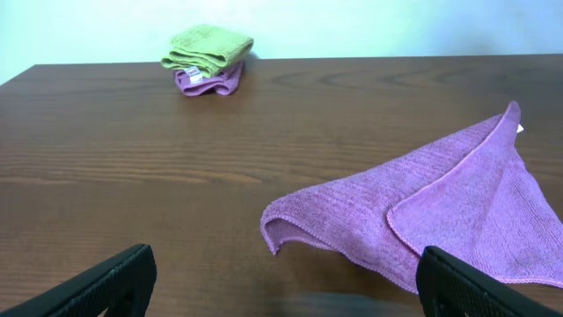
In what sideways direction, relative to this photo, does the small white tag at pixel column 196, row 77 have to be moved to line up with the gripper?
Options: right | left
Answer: right
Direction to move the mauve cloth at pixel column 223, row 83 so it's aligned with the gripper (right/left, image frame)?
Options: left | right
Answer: right
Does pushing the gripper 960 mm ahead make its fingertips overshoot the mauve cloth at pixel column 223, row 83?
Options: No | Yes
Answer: Yes
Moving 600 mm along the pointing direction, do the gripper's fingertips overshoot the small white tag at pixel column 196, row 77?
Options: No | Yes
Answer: Yes
